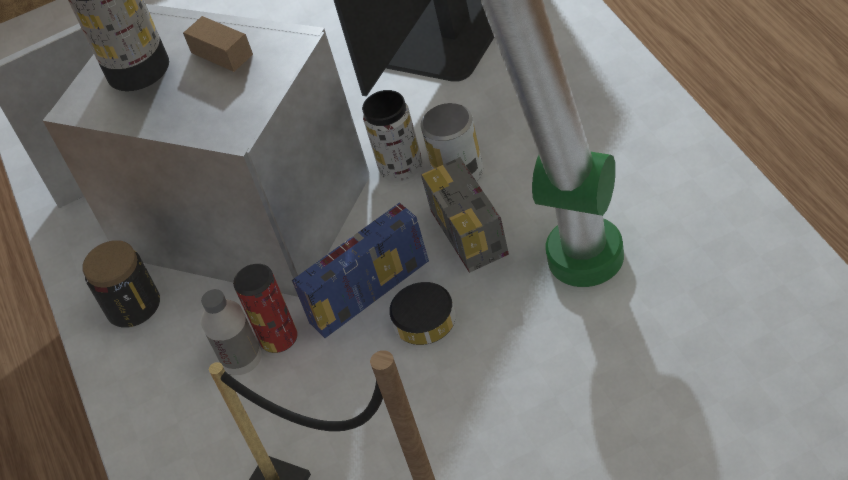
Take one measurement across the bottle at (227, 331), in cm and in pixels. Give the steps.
True span ≈ 5.5 cm
Opposite edges: (209, 341), (247, 321)
Span in pixels = √((247 − 209)² + (341 − 321)²) = 43 px
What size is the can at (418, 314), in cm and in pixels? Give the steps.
True span ≈ 8.3 cm
Opposite edges: (392, 323), (452, 303)
Span in pixels = √((452 − 392)² + (323 − 303)²) = 63 px
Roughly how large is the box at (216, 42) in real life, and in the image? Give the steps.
True span ≈ 9.2 cm
Opposite edges: (186, 30), (249, 56)
Span in pixels = √((249 − 186)² + (56 − 30)²) = 68 px
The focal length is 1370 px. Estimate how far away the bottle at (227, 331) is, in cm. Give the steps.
Depth = focal length × true span / span in pixels = 1370 × 5.5 / 43 = 175.2 cm
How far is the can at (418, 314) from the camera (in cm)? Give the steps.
Depth = focal length × true span / span in pixels = 1370 × 8.3 / 63 = 180.5 cm
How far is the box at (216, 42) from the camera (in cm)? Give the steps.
Depth = focal length × true span / span in pixels = 1370 × 9.2 / 68 = 185.4 cm
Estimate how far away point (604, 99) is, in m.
2.053
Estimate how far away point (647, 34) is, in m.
3.267
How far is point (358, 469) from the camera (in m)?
1.710
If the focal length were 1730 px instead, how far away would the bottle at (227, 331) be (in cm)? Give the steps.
Depth = focal length × true span / span in pixels = 1730 × 5.5 / 43 = 221.3 cm
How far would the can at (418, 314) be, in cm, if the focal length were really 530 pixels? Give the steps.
Depth = focal length × true span / span in pixels = 530 × 8.3 / 63 = 69.8 cm
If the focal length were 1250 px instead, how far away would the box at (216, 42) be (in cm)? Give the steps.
Depth = focal length × true span / span in pixels = 1250 × 9.2 / 68 = 169.1 cm
